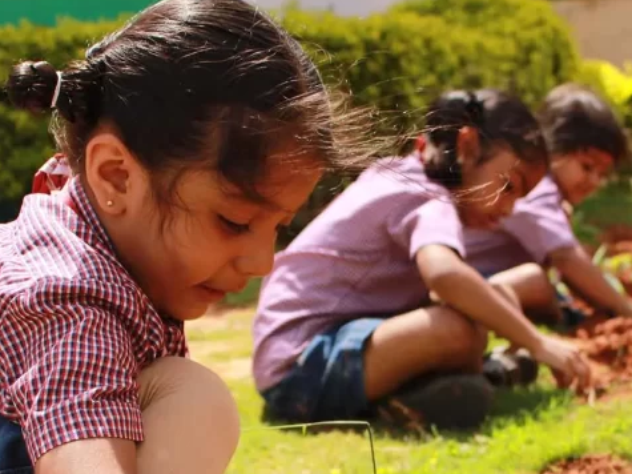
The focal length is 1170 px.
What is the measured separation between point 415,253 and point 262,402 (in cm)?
79

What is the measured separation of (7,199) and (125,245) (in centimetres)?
651

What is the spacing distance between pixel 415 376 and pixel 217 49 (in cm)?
198

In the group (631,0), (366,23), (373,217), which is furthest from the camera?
(631,0)

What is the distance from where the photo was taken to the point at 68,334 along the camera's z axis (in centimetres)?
157

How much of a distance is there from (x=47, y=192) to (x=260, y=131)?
27.4 inches

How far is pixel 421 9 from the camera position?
1042cm

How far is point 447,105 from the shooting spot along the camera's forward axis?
374cm

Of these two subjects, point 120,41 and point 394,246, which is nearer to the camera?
point 120,41

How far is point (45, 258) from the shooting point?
1667mm

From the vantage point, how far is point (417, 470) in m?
2.96

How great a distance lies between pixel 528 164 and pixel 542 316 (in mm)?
1516

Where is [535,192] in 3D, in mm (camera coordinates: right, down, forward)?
(892, -181, 4718)

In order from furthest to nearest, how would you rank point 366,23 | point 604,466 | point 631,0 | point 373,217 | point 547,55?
point 631,0 → point 547,55 → point 366,23 → point 373,217 → point 604,466

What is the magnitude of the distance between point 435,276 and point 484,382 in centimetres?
36

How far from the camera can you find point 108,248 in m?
1.80

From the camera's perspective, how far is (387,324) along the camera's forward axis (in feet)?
11.4

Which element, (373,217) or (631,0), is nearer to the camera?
(373,217)

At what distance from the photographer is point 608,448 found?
3.18m

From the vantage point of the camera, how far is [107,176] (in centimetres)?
178

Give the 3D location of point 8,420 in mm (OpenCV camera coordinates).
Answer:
(-444, 265, 1713)

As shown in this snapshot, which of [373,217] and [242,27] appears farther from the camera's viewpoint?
[373,217]

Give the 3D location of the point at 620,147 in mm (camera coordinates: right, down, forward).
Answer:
(1350, -398, 5132)
